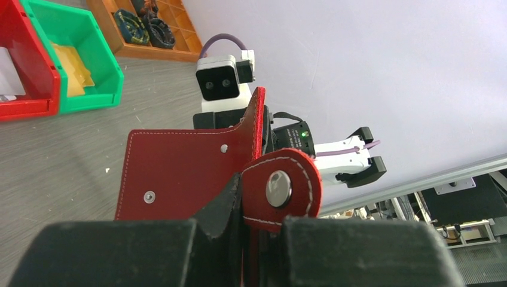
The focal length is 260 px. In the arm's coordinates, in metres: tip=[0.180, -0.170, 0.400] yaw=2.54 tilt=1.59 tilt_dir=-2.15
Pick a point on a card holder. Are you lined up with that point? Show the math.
Card holder: pixel (179, 173)
Spot straight below the gripper: (6, 283)
Error right in the image ~ -0.008 m, ignoring height (the point only appears right of the landing spot because of the viewpoint)
Error up in the image ~ 0.022 m
Image right, in the arm's axes = (cos(yaw), sin(yaw)) = (cos(2.54), sin(2.54)) = (-0.824, 0.566)
Image up, in the arm's axes = (-sin(yaw), cos(yaw)) = (-0.566, -0.824)
Move = error right * image right + error up * image up = -0.008 * (-0.824, 0.566) + 0.022 * (-0.566, -0.824) = (-0.006, -0.023) m
Goal = tip + move = (0.180, -0.170) + (-0.006, -0.023) = (0.174, -0.193) m
Length of the move = sqrt((-0.006)**2 + (-0.023)**2) = 0.024 m
Lined up (within 0.02 m)? 0.024 >= 0.02, so no
